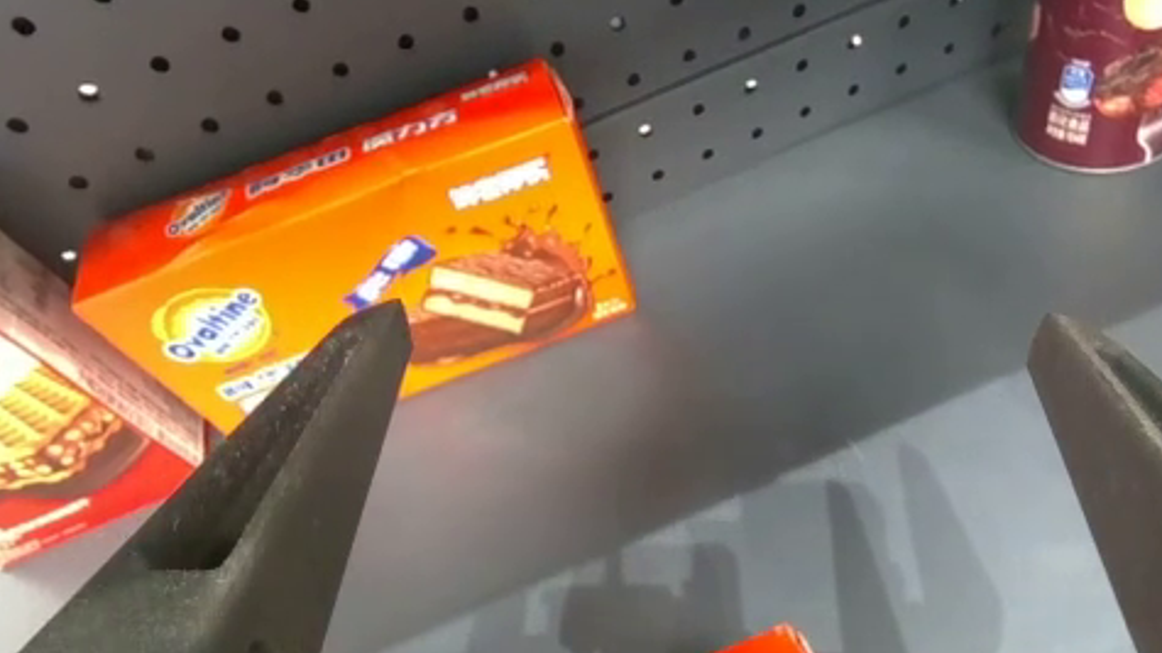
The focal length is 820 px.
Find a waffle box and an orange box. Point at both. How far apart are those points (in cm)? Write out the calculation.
Waffle box: at (33, 436), depth ~ 28.7 cm
Orange box: at (436, 211), depth ~ 28.5 cm
Offset across the image ~ 16.5 cm
Depth offset = 28.7 - 28.5 = 0.2 cm
Distance = sqrt(offset across the image**2 + depth offset**2) = sqrt(16.5**2 + 0.2**2) = 16.5 cm
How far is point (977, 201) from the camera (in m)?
0.351
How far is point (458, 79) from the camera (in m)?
0.307
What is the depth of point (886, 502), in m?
0.280
